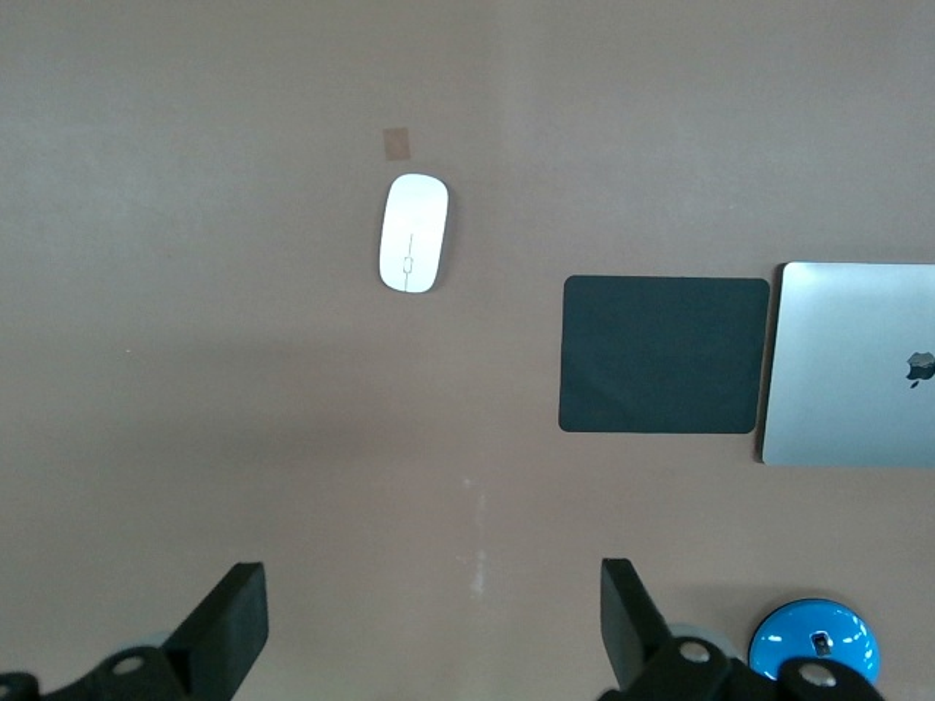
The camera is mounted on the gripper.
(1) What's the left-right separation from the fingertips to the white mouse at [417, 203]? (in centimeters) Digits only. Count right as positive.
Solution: -4.3
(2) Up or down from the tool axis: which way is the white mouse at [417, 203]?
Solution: up
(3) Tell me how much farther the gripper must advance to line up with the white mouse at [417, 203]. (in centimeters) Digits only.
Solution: 39.3
